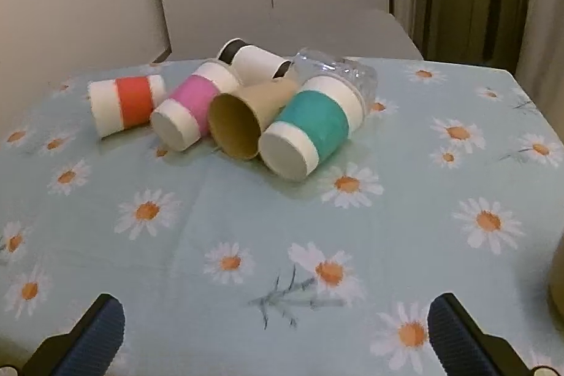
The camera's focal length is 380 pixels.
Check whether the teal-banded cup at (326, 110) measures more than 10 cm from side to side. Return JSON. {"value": false}
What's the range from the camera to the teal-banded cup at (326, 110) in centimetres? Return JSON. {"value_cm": 32.8}
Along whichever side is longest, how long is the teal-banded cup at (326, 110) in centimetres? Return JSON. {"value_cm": 11.0}
